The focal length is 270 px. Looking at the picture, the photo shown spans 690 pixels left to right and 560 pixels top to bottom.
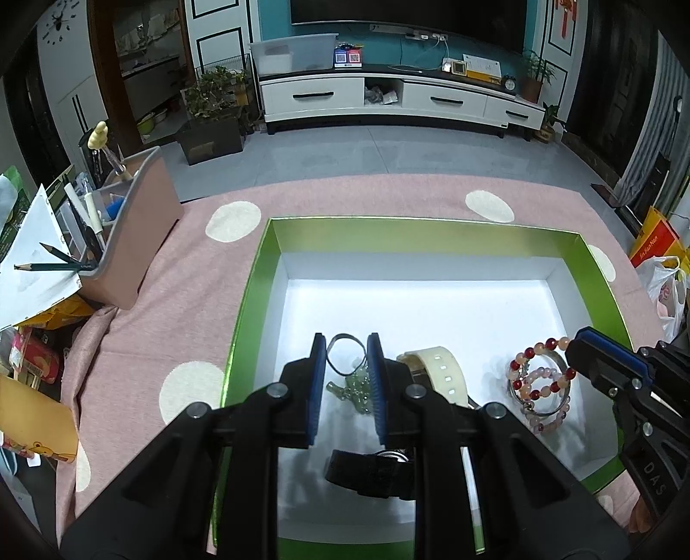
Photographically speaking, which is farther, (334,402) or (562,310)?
(562,310)

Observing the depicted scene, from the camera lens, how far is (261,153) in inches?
52.37

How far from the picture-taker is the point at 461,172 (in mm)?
1223

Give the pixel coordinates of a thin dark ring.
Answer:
(341, 353)

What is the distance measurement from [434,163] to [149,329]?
4.611ft

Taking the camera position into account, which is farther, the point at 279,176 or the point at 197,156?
the point at 197,156

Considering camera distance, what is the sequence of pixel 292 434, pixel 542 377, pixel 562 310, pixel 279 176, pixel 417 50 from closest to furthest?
pixel 292 434 < pixel 542 377 < pixel 562 310 < pixel 279 176 < pixel 417 50

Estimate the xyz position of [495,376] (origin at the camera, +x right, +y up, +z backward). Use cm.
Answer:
(12.0, -8.2, -17.5)

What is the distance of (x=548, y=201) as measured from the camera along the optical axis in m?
0.322

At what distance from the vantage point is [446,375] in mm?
121

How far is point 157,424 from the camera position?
0.149m

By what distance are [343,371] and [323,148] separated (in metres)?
1.378

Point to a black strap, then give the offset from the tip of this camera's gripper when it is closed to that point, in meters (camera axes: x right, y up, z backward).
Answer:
[366,471], offset (0.010, -0.052, 0.038)

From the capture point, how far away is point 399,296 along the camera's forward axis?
0.733 ft

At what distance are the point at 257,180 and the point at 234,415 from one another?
1254 millimetres

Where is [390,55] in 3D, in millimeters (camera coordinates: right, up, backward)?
(313, 1481, -1330)

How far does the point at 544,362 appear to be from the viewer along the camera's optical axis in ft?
0.577

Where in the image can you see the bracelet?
(541, 379)

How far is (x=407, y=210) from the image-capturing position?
298 millimetres

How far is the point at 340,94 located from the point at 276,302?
1533 mm
